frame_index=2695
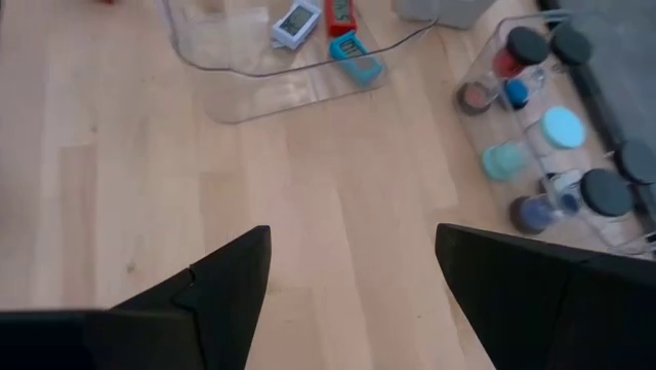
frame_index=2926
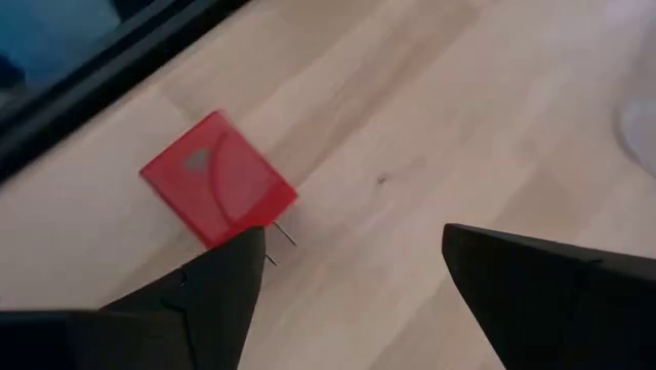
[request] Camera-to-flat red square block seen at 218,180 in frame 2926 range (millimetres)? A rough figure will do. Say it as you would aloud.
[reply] one hundred forty-nine millimetres
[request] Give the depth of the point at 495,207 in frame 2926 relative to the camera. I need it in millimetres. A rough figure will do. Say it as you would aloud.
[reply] one hundred ninety-eight millimetres
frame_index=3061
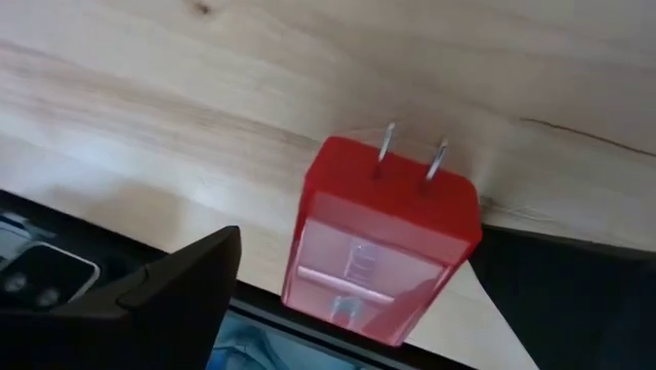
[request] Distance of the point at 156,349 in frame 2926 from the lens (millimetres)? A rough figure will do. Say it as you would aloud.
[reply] fifty millimetres
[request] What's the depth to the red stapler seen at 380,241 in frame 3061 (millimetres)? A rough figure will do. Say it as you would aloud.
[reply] eighty-five millimetres
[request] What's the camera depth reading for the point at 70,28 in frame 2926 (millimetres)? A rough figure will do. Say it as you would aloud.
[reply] one hundred seventy-two millimetres
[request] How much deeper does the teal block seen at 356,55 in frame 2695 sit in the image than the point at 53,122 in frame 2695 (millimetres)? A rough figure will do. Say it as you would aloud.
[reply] seventy-seven millimetres
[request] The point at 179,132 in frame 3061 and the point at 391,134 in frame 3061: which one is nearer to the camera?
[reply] the point at 391,134 in frame 3061
